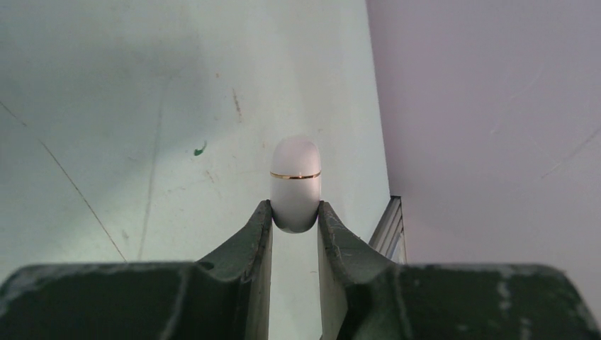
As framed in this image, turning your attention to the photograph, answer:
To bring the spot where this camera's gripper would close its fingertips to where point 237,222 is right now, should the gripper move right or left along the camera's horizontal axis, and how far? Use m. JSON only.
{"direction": "left", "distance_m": 0.044}

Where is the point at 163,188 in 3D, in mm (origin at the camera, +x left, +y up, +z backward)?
(77, -10, -168)

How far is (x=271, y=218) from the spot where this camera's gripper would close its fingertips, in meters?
0.025

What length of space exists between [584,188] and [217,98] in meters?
0.549

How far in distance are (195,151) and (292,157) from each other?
84mm

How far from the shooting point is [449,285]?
3.3 centimetres

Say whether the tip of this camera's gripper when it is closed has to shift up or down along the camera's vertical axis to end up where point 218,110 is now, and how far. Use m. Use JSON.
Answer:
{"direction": "up", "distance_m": 0.057}

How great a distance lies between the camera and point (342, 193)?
0.378m

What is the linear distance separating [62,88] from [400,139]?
0.510 meters

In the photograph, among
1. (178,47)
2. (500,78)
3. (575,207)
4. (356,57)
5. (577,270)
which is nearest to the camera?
(178,47)

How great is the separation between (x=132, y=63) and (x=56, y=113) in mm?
44

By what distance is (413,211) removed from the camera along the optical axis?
2.003 ft

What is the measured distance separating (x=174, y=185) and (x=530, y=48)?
0.484 m

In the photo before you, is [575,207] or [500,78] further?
[575,207]

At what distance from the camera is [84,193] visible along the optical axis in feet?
0.440

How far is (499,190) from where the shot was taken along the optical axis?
1.684 ft

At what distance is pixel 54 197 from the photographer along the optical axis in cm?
12.5

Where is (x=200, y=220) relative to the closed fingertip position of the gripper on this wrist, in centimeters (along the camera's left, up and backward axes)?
(6.1, -1.4, -4.1)

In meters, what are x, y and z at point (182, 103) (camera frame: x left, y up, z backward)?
(0.070, 0.039, -0.177)

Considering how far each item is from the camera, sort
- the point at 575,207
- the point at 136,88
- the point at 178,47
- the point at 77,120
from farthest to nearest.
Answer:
the point at 575,207 → the point at 178,47 → the point at 136,88 → the point at 77,120

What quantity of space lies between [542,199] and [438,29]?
32.0 cm

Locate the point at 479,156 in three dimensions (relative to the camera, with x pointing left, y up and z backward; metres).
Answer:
(-0.294, 0.023, -0.504)

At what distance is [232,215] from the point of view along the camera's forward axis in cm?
21.4

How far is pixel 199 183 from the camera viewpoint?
0.621 feet

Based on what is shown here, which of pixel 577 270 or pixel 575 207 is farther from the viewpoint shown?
pixel 577 270

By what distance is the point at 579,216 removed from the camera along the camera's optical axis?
47.5cm

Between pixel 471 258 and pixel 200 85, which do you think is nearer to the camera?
pixel 200 85
